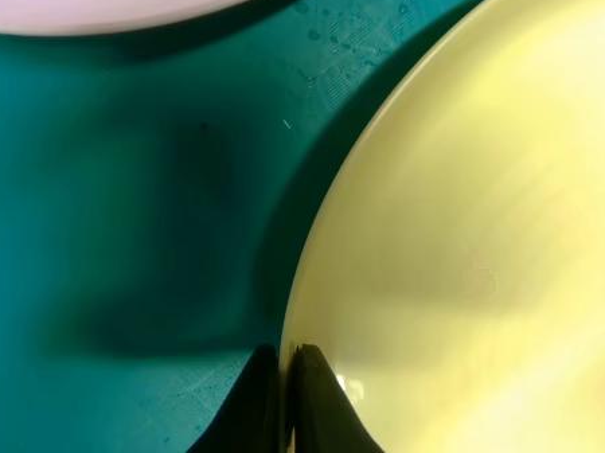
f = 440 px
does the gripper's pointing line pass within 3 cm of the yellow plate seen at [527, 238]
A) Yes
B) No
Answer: B) No
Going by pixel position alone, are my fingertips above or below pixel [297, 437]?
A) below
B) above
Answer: B) above
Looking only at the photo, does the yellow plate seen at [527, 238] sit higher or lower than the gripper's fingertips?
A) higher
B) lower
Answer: A) higher
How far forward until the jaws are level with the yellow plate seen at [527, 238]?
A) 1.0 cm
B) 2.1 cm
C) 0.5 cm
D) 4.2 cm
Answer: B) 2.1 cm
